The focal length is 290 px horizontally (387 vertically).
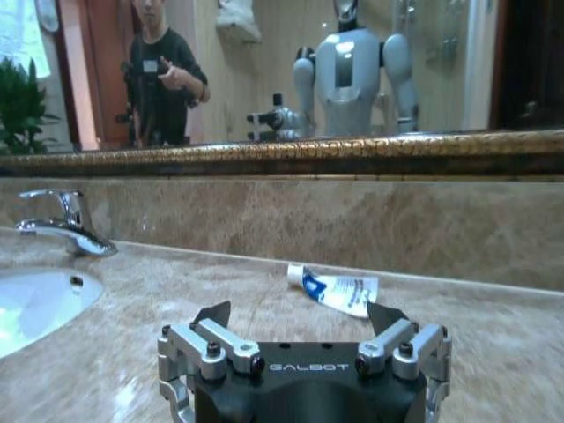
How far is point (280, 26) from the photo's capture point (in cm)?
286.4

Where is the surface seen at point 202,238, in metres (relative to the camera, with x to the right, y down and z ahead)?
(-0.158, 0.030, 0.554)

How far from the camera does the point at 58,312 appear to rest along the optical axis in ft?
1.366

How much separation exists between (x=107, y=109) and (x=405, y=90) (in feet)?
7.551

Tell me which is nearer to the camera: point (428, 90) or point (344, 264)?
point (344, 264)

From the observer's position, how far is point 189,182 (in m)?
0.551

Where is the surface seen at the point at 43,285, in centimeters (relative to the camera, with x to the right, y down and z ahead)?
(-42.3, 9.0, 50.1)

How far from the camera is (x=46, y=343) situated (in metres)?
0.342

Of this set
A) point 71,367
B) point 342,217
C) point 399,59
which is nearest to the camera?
point 71,367

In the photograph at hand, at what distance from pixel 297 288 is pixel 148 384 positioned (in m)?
0.209

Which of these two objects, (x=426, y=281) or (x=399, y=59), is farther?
(x=399, y=59)

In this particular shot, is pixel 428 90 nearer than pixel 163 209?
No

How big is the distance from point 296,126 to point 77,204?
84.2 cm

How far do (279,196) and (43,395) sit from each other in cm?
34.2

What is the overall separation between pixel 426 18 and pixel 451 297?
2492 millimetres

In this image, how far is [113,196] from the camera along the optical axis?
631 mm

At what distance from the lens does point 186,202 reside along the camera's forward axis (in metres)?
0.558

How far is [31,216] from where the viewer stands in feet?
2.436

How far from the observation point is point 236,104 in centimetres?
267.0

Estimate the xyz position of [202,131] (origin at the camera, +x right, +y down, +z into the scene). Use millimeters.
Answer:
(-646, -508, 2254)

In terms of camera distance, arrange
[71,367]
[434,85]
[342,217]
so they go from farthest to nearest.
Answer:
[434,85], [342,217], [71,367]

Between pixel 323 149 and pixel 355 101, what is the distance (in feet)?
2.339

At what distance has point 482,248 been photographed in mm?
383
